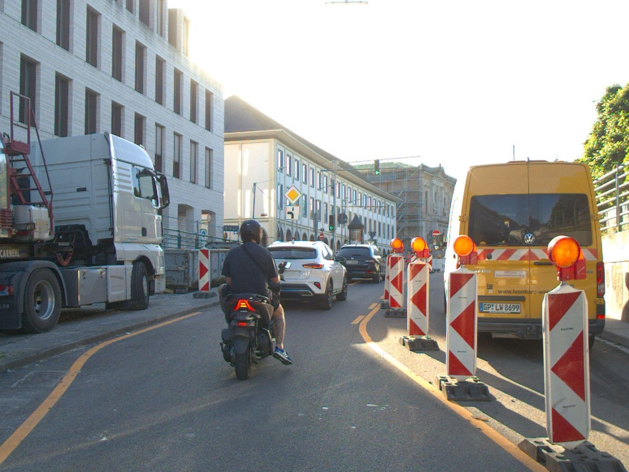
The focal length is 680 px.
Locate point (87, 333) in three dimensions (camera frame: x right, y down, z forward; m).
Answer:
(-3.43, 1.40, 10.18)

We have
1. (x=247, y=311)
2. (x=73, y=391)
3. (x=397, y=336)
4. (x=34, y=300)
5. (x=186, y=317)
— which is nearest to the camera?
(x=73, y=391)

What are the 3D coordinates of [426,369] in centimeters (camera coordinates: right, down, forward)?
(133, 151, 812)

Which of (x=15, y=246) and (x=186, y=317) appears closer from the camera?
(x=15, y=246)

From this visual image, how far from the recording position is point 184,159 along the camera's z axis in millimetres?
41410

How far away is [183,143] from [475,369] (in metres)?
35.4

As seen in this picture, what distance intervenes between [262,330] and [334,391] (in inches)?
45.2

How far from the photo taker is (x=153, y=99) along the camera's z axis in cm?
3769

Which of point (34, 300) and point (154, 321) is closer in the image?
point (34, 300)

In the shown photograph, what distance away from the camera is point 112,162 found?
1314 centimetres

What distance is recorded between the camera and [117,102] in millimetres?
33596

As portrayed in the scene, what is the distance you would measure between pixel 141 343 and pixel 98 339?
0.64 meters

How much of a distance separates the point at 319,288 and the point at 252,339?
7.48 meters

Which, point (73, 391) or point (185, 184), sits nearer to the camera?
point (73, 391)

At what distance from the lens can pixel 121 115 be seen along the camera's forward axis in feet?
113

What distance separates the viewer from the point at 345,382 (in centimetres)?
737

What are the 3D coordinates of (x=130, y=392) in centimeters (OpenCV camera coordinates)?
(-185, 150, 681)

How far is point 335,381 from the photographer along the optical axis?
290 inches

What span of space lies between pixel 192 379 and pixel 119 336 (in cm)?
354

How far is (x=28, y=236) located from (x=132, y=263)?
309 centimetres

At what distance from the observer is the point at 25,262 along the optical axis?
1047cm

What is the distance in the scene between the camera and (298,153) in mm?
66772

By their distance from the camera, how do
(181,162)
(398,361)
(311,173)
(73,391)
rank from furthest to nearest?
1. (311,173)
2. (181,162)
3. (398,361)
4. (73,391)
